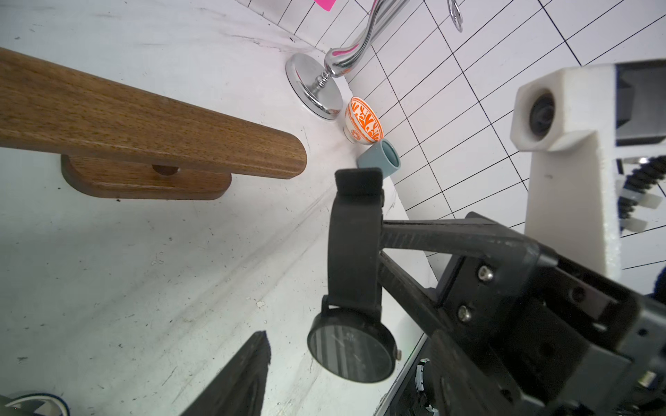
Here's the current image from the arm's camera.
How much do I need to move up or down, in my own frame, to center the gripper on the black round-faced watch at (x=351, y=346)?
down: 0.6 inches
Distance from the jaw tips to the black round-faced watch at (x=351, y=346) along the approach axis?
about 0.3 inches
